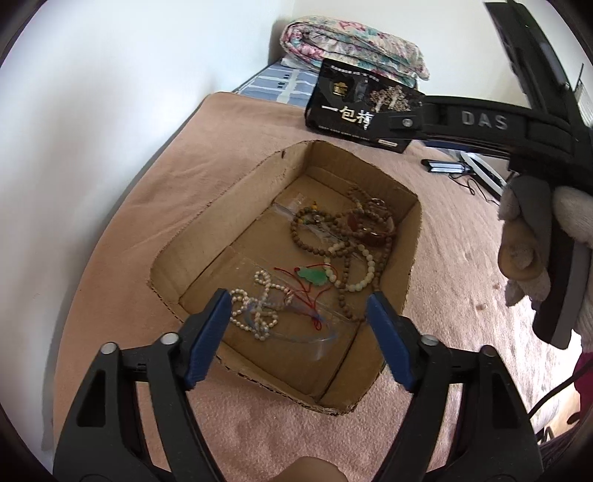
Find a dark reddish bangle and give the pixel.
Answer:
(365,230)

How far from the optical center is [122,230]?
0.687ft

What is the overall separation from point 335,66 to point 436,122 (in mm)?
358

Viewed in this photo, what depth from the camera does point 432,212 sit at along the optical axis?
0.346 metres

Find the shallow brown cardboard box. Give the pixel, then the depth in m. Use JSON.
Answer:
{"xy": [403, 237], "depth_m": 0.244}

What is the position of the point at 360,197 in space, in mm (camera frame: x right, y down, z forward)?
(84, -49, 294)

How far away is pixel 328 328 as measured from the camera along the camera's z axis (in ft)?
0.639

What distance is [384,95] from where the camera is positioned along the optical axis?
1.205 feet

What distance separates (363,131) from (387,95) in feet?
0.310

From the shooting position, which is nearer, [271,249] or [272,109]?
[271,249]

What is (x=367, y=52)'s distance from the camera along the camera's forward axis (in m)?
0.776

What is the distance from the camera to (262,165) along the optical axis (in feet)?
0.751

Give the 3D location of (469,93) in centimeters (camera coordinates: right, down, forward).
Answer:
(130.8, -107.3, 110.9)

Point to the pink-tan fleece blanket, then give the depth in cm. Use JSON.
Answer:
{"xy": [230, 156], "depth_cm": 32.7}

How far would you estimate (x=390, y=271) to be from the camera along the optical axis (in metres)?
0.228

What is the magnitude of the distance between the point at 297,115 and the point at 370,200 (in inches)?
11.51

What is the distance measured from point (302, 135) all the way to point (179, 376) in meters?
0.424

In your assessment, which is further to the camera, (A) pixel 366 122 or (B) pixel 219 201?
(A) pixel 366 122

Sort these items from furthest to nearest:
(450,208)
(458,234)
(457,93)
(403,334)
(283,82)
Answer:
(457,93) → (283,82) → (450,208) → (458,234) → (403,334)

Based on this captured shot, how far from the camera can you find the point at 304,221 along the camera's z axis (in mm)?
263
